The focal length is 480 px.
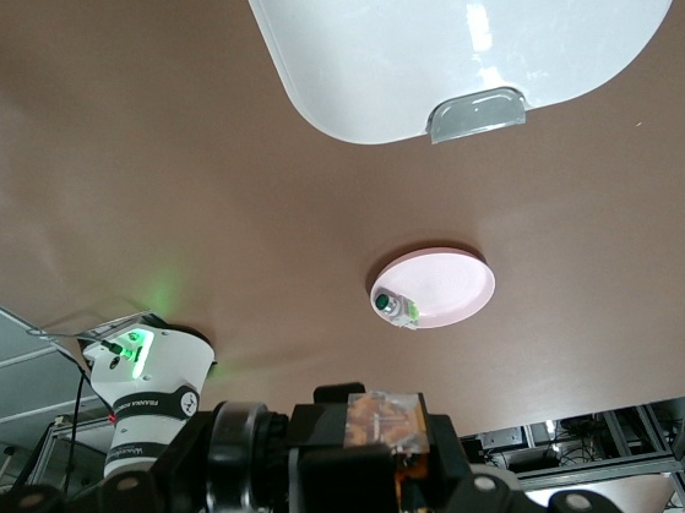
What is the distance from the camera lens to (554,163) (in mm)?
537

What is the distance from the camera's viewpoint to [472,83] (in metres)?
0.301

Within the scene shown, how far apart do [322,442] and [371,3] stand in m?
0.237

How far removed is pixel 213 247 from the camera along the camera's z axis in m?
0.626

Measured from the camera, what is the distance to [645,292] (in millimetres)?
725

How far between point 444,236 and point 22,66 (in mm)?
487

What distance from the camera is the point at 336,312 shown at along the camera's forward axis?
2.446 feet

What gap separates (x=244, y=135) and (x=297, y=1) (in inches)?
9.83

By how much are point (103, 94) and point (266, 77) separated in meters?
0.159

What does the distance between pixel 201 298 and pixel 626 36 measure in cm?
60.0

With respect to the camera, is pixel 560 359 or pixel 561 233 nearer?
pixel 561 233

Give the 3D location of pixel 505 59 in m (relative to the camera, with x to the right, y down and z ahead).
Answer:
(0.099, -0.120, 0.290)

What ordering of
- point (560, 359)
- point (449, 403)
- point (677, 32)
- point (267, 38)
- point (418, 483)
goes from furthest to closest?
point (449, 403), point (560, 359), point (677, 32), point (267, 38), point (418, 483)

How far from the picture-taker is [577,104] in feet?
1.587

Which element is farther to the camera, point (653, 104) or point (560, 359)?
point (560, 359)

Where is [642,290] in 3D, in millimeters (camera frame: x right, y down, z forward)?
(466, 53, 722)

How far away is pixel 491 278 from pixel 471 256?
0.191 ft

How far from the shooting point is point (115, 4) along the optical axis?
0.404 metres

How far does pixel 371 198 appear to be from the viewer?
1.877 ft

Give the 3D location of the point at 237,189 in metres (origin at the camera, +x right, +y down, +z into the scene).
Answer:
(-0.122, -0.078, 0.555)

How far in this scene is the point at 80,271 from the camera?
655 mm

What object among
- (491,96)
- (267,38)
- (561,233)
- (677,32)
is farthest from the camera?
(561,233)
